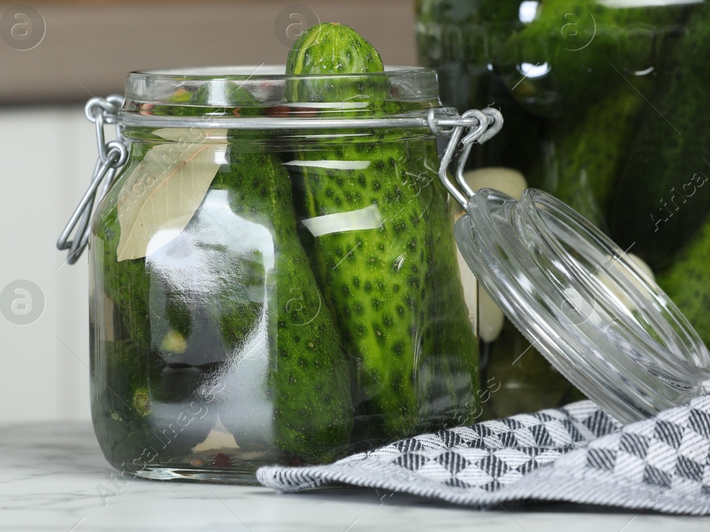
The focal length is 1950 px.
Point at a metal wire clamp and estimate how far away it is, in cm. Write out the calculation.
Position in the image: (119, 150)
Opposite edges: (97, 163), (502, 124)
Size in the image = sqrt((502 - 97)**2 + (163 - 124)**2) = 407 px
True size ~ 11.5 cm
Depth = focal length * true size / size in the image = 1950 * 11.5 / 407 = 55.1 cm
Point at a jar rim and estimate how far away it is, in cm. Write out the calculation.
Position in the image: (280, 97)
Opposite edges: (121, 101), (438, 101)
Size in the image = 438 - 121 = 317 px
True size ~ 8.5 cm
Depth = focal length * true size / size in the image = 1950 * 8.5 / 317 = 52.3 cm
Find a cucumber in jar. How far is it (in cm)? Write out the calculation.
Position in the image: (383, 251)
Opposite edges: (326, 23), (425, 425)
Size in the image = sqrt((425 - 326)**2 + (425 - 23)**2) = 414 px
True size ~ 11.1 cm
Depth = focal length * true size / size in the image = 1950 * 11.1 / 414 = 52.3 cm
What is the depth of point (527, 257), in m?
0.531
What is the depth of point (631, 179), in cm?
57.3
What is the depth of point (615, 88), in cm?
57.0
